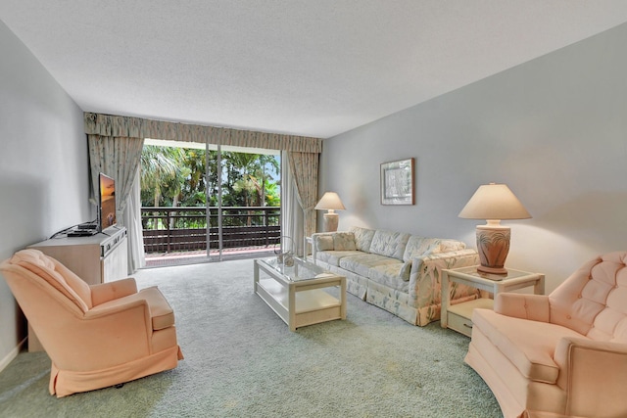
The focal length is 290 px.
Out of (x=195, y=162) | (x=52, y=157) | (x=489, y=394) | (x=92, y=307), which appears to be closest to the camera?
(x=489, y=394)

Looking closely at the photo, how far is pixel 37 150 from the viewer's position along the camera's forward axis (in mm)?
2605

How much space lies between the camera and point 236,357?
2.14 meters

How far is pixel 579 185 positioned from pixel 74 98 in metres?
5.45

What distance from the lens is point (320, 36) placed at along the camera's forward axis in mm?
2229

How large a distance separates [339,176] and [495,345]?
4.18m

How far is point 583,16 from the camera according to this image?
199 cm

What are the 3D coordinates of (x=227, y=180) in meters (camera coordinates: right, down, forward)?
(-1.94, -0.64, 6.50)

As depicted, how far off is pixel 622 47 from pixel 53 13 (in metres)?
4.04

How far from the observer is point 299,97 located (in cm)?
356

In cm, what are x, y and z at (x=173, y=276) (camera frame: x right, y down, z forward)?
(-211, 102, 435)

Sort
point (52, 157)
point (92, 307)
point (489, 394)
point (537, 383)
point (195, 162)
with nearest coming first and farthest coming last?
point (537, 383), point (489, 394), point (92, 307), point (52, 157), point (195, 162)

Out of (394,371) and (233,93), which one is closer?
(394,371)

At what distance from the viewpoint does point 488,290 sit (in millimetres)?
2318

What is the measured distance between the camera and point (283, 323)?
2713 millimetres

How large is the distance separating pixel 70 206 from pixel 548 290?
16.9ft

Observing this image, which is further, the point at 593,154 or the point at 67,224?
the point at 67,224

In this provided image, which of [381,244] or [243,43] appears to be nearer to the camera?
[243,43]

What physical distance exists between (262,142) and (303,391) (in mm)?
4422

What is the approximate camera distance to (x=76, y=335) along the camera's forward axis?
170 centimetres

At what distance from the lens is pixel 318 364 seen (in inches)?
80.6

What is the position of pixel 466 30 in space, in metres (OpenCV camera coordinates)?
(1.14, -1.32, 2.13)

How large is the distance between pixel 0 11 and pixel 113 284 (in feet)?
6.73
